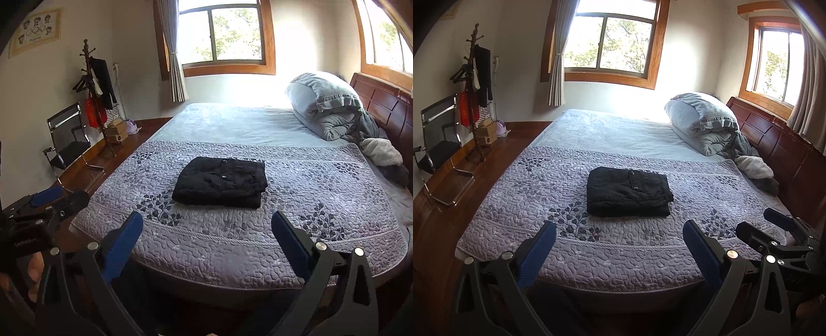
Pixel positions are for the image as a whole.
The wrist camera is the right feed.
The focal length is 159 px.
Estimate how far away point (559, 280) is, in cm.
34.4
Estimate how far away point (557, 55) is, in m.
1.507
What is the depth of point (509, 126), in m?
2.146
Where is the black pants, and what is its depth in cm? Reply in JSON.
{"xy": [628, 192], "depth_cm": 57.9}
